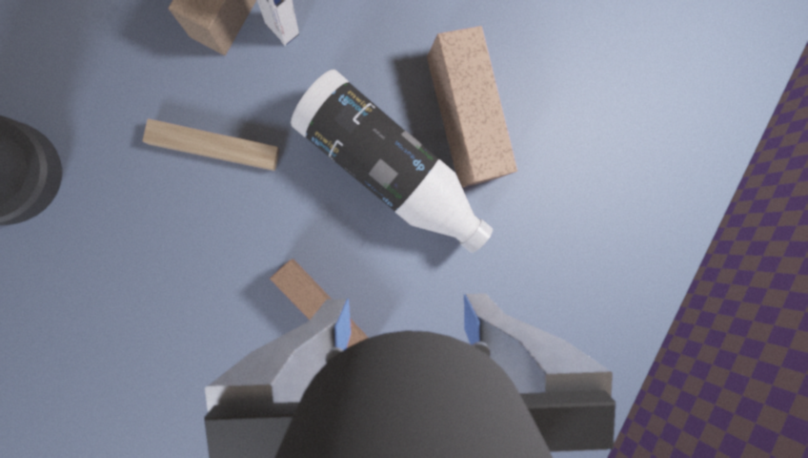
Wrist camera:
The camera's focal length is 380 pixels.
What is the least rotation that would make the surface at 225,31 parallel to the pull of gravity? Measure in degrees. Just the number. 0
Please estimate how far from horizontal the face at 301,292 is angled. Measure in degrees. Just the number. 0
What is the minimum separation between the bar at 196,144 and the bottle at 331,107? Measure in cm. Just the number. 2.5
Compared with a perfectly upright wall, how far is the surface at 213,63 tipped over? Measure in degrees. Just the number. 90
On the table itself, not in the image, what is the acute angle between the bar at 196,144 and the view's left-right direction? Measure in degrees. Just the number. 11
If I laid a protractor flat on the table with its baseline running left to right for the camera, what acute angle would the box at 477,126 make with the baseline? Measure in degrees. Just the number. 76
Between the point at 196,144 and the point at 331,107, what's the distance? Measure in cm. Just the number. 13.0
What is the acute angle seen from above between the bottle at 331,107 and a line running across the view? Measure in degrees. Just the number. 39
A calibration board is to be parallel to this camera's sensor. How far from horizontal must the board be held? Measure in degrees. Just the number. 9
